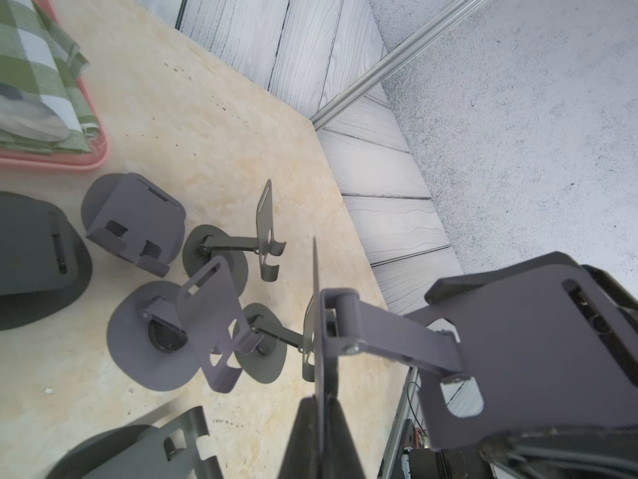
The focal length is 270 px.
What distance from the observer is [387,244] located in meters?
0.76

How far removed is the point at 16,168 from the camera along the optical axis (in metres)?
0.18

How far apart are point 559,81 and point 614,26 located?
4.23 inches

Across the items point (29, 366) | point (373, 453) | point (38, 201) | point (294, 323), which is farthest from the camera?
point (373, 453)

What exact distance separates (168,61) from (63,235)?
29.4cm

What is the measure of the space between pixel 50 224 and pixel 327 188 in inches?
23.69

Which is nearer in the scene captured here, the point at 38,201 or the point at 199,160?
the point at 38,201

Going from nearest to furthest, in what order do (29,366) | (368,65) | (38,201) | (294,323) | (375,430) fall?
1. (29,366)
2. (38,201)
3. (294,323)
4. (375,430)
5. (368,65)

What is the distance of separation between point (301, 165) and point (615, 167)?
2.095 ft

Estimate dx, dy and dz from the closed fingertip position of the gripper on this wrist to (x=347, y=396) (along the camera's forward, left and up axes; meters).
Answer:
(0.322, -0.048, -0.178)

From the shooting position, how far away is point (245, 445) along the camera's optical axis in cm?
23.9

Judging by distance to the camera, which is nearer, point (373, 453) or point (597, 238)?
point (373, 453)

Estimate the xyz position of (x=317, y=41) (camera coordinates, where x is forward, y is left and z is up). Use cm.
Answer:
(59.9, 0.3, 39.7)

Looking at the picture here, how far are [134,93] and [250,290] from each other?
24.1 cm

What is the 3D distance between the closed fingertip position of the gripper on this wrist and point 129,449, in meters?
0.15

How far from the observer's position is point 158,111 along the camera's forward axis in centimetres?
31.5

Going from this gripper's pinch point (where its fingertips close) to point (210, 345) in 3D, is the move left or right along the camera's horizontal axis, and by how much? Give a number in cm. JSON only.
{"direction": "left", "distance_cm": 7.7}

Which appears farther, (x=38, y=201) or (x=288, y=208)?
(x=288, y=208)

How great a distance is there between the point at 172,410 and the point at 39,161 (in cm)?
19.7

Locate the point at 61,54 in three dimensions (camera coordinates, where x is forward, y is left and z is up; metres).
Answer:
(0.230, 0.220, 0.146)

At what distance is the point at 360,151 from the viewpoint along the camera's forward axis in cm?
78.1

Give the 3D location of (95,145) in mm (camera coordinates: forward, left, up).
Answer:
(224, 188, 73)

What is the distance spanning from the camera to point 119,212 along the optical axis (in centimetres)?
21.0

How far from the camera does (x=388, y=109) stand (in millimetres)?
750

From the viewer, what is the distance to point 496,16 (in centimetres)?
64.7

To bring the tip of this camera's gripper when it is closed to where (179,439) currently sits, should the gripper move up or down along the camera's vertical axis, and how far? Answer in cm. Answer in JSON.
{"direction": "down", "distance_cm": 8.3}

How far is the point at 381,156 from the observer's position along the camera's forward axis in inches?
29.91
